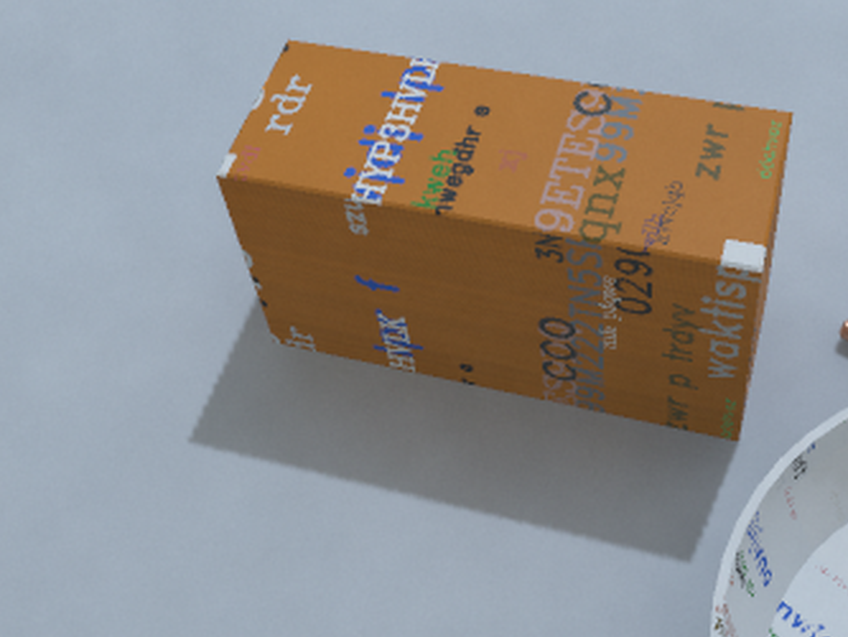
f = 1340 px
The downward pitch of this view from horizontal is 55 deg.
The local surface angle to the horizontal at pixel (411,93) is 0 deg.
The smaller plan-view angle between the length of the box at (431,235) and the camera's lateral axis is 18 deg.
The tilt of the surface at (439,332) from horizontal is 90 deg.
